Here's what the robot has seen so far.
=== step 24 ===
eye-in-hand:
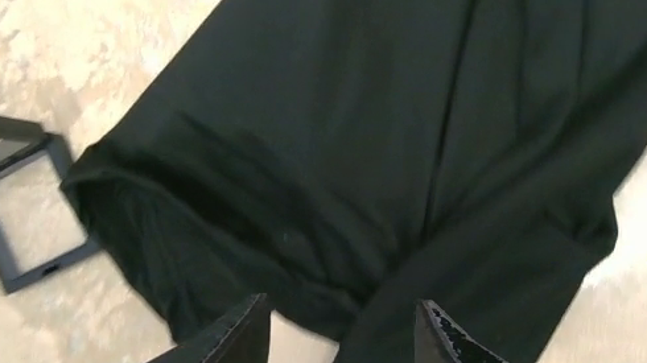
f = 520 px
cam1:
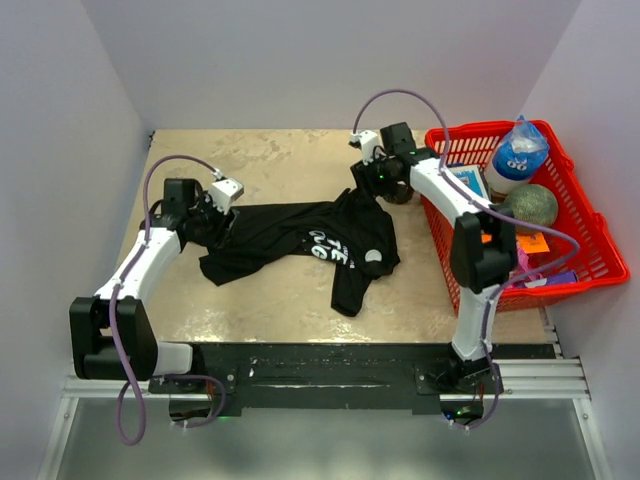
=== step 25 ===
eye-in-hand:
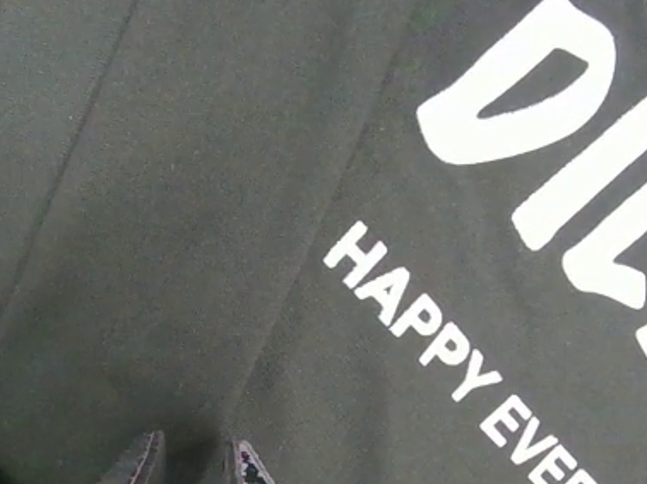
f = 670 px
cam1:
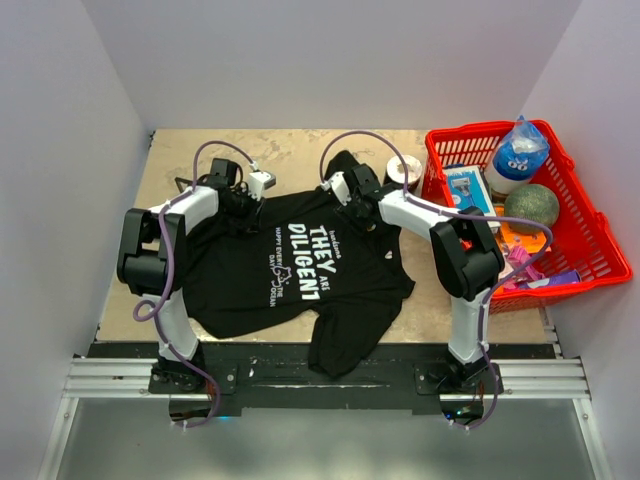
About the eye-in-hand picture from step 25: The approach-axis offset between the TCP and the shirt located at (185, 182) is 3.6 centimeters.
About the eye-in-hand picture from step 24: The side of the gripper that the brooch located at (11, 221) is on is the left.
